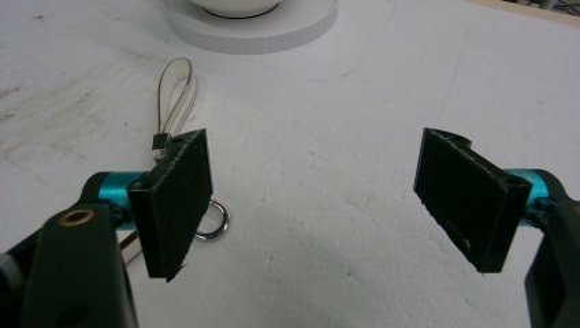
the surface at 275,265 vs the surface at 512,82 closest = the surface at 275,265
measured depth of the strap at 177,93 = 8 inches
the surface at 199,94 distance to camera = 8 inches
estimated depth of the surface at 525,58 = 10 inches
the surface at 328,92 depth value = 8 inches
